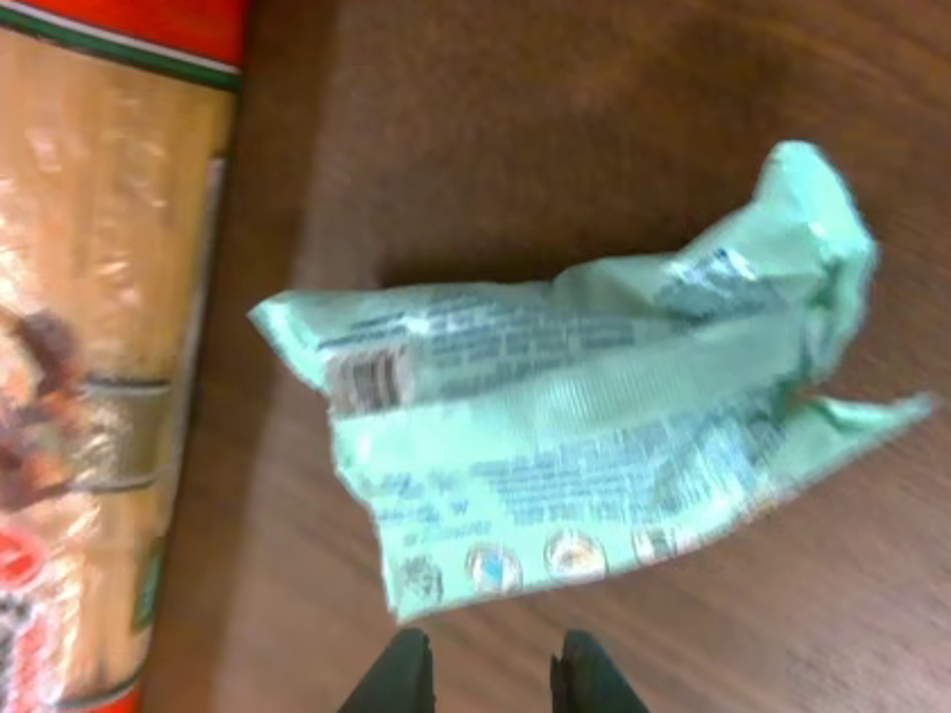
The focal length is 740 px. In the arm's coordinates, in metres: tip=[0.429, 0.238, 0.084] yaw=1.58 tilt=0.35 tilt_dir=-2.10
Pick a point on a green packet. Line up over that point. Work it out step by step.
Green packet: pixel (578, 419)
Going straight down, the gripper lands at: (571, 510)
Gap right in the picture ≈ 0.001 m
Gap up in the picture ≈ 0.020 m
Picture right, in the arm's axes = (cos(yaw), sin(yaw)) = (cos(1.58), sin(1.58)) = (-0.009, 1.000)
Picture up, in the arm's axes = (-sin(yaw), cos(yaw)) = (-1.000, -0.009)
Move = gap right × picture right + gap up × picture up = 0.001 × (-0.009, 1.000) + 0.020 × (-1.000, -0.009) = (-0.020, 0.001) m
Goal = tip + move = (0.429, 0.238) + (-0.020, 0.001) = (0.409, 0.239) m
Distance to move = √((-0.020)² + 0.001²) = 0.02002 m
Lined up before the move (within 0.02 m)? 0.02002 ≥ 0.02, so no
